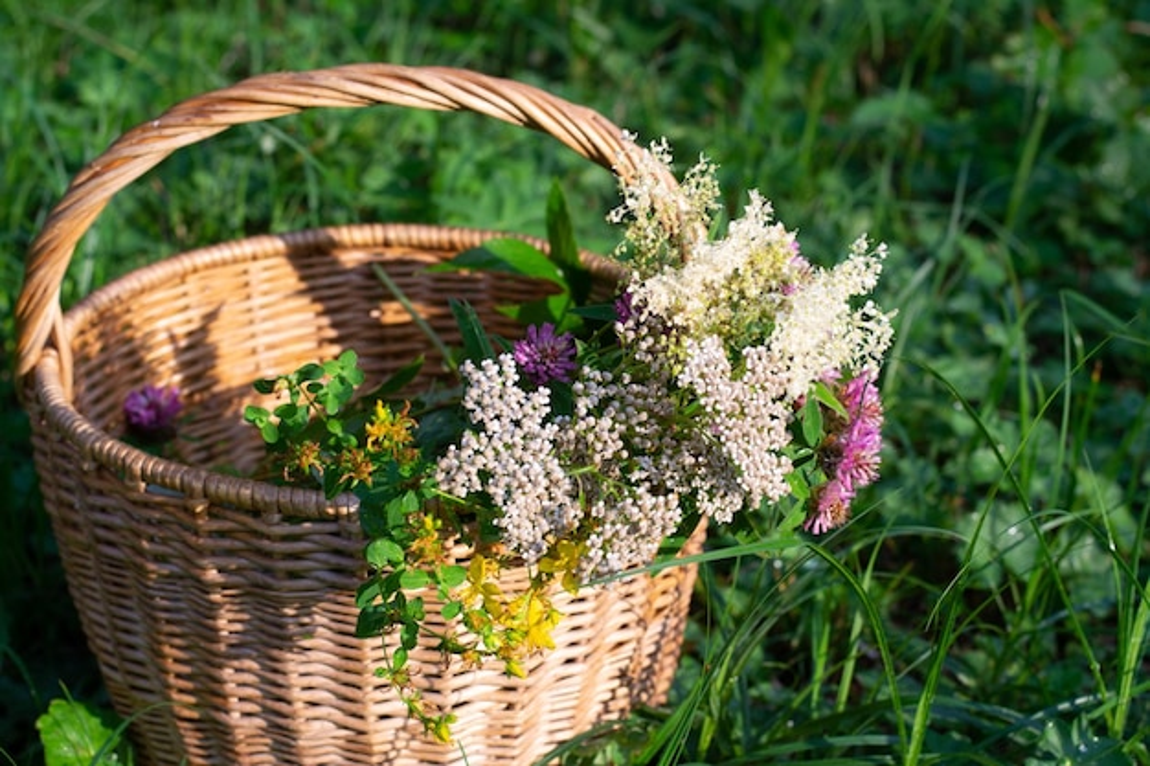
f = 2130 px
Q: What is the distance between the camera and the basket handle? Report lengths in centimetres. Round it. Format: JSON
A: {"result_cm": 92}
